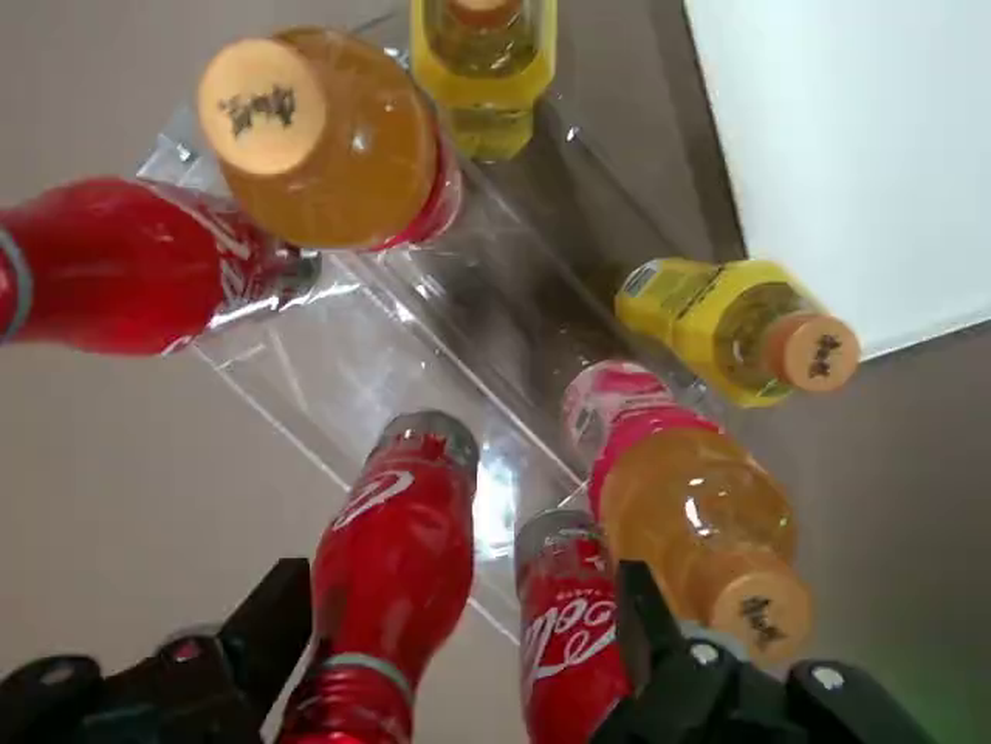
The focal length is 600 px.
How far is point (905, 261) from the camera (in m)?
0.427
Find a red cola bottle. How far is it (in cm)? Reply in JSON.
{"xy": [115, 264], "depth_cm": 14.1}
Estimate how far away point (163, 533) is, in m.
0.471
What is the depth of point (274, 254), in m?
0.224
